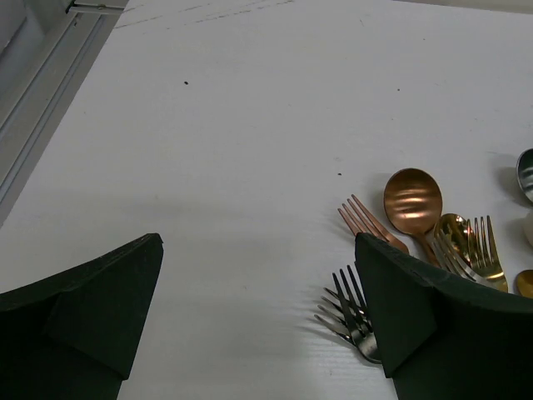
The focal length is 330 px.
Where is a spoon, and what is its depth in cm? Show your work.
Position in the image: (411, 196)
Opposite edges: (387, 217), (439, 217)
Size in the image = 439 - 387 = 52 px
Physical size ≈ 3.8 cm
Depth = focal length · physical size / size in the image = 330 · 3.8 / 52 = 24.1 cm
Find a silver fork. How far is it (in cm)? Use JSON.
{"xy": [356, 331], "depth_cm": 20.6}
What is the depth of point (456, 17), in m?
0.431
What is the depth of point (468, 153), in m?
0.296
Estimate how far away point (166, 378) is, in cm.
18.7
